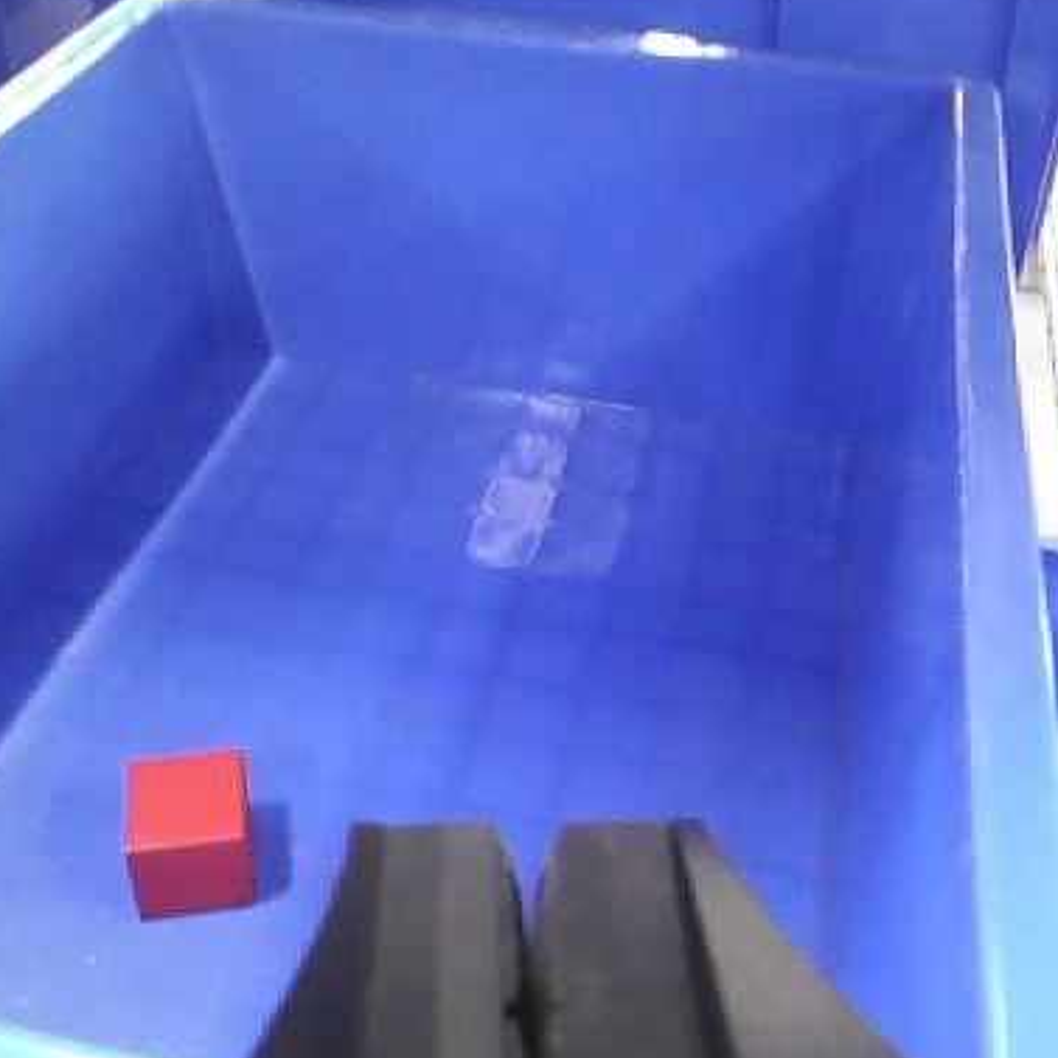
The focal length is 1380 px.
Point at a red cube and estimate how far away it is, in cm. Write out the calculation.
Pixel: (186, 832)
Endpoints: (179, 757), (198, 910)
Size in the image = sqrt((198 - 179)**2 + (910 - 757)**2) = 154 px
True size ~ 4.7 cm
Depth = focal length * true size / size in the image = 1380 * 4.7 / 154 = 42.1 cm
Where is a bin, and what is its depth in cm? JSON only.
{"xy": [983, 475], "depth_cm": 34.0}
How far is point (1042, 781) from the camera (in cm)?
26.5
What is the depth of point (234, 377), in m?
0.654
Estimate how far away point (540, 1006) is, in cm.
9.0
